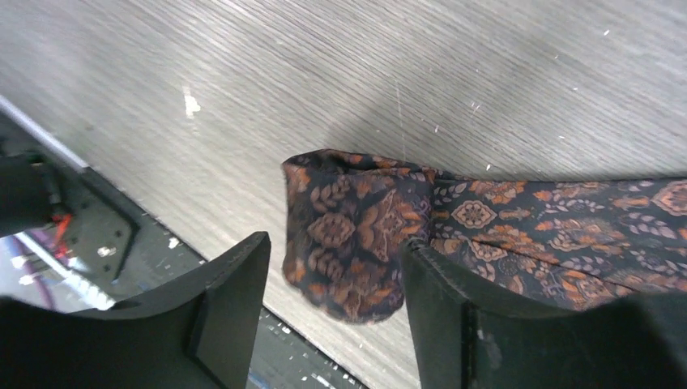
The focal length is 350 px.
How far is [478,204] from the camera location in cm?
18.8

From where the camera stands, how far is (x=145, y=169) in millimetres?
270

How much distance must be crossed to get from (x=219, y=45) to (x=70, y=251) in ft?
0.778

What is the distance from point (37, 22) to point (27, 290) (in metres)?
0.261

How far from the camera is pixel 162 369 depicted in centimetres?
6.2

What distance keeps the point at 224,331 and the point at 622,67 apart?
199 mm

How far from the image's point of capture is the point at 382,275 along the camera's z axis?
171mm

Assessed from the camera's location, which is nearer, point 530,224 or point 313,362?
point 530,224

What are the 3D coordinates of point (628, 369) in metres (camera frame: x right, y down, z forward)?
(0.031, 0.018, 0.037)

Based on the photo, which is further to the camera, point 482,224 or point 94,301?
point 94,301

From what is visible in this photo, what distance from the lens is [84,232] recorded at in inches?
11.77

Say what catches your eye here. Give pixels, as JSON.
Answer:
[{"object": "brown patterned tie", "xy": [518, 220]}]

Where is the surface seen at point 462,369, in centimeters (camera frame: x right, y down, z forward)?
(2.7, 3.8, 7.6)

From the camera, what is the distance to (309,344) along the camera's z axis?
259mm

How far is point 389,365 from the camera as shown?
0.787ft

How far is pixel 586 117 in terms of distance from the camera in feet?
0.554

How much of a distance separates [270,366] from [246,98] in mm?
204

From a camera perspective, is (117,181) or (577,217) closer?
(577,217)
